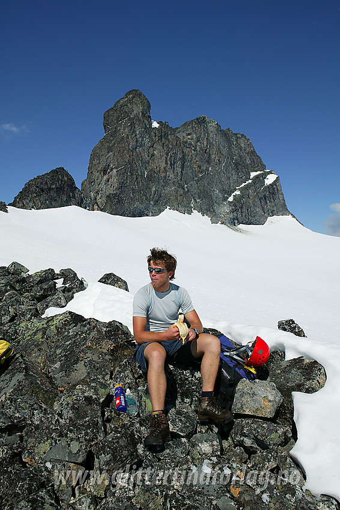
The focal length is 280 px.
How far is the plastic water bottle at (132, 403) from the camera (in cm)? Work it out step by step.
Edge pixels: (128, 388), (131, 414)
True span ≈ 31.9 cm
Span in pixels = √((131 - 128)² + (414 - 388)²) = 26 px
Distance from the camera = focal length · true span / span in pixels = 280 · 31.9 / 26 = 343.5 cm
